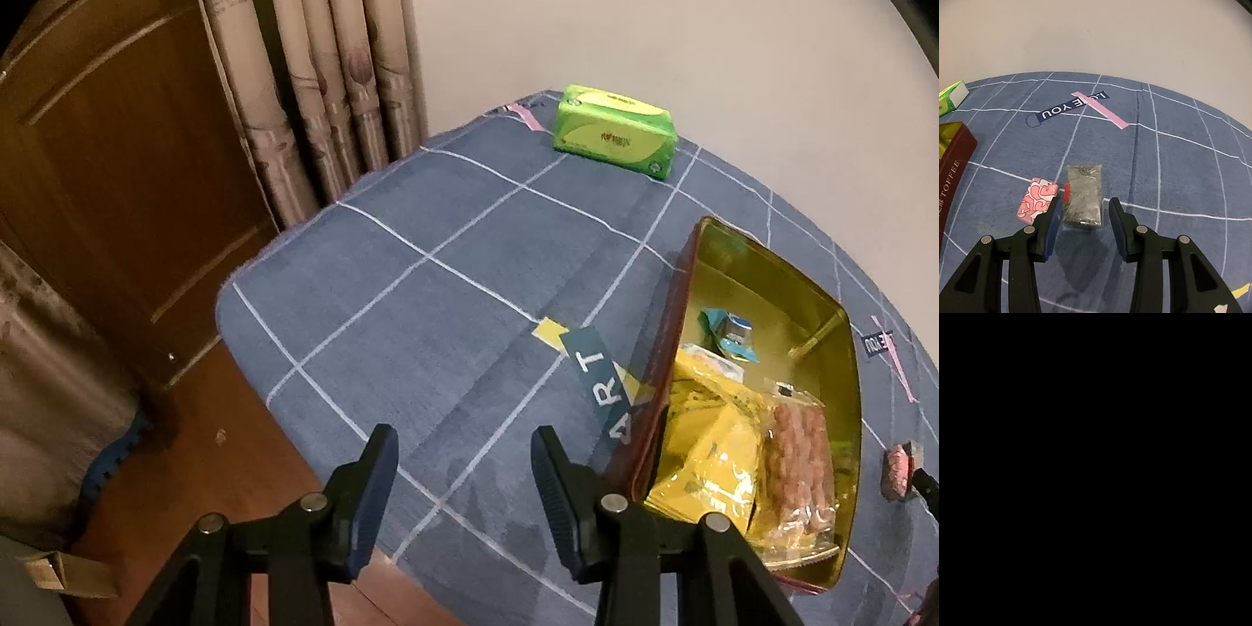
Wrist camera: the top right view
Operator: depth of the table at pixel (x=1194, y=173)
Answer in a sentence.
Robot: The table at pixel (x=1194, y=173) has a depth from the camera of 0.181 meters.
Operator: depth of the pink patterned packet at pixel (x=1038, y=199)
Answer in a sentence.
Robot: The pink patterned packet at pixel (x=1038, y=199) has a depth from the camera of 0.130 meters.
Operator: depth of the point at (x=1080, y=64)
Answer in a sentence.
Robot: The point at (x=1080, y=64) has a depth from the camera of 0.322 meters.
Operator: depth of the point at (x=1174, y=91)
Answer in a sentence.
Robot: The point at (x=1174, y=91) has a depth from the camera of 0.314 meters.
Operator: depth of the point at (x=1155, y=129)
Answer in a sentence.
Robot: The point at (x=1155, y=129) has a depth from the camera of 0.225 meters.
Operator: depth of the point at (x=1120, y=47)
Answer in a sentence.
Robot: The point at (x=1120, y=47) has a depth from the camera of 0.268 meters.
